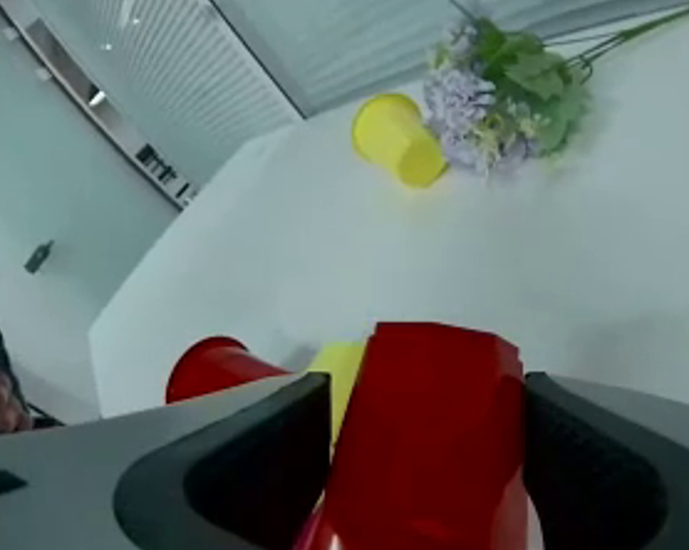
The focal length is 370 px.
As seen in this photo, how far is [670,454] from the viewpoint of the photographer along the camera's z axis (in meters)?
0.047

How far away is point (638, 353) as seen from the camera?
13.1cm

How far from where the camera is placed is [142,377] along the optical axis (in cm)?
46.8

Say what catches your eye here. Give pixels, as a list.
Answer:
- red cup (405, 546)

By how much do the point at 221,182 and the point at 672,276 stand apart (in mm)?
858

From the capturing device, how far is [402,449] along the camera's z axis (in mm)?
90

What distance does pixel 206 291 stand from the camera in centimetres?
49.1

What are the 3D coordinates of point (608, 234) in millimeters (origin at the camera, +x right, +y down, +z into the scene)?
(140, -17, 169)

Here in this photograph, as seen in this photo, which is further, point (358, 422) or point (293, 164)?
point (293, 164)

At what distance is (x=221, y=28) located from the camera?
0.639m

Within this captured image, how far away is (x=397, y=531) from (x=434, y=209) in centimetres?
23.9

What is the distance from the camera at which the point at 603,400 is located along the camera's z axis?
0.232 ft

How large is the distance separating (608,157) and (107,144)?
262.8 centimetres

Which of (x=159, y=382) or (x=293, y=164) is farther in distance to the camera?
(x=293, y=164)

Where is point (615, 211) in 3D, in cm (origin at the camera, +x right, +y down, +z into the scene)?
(15.0, -3.0, 17.2)

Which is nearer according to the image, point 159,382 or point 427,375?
point 427,375

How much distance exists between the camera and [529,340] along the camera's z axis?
17.4cm

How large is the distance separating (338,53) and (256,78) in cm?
24.7
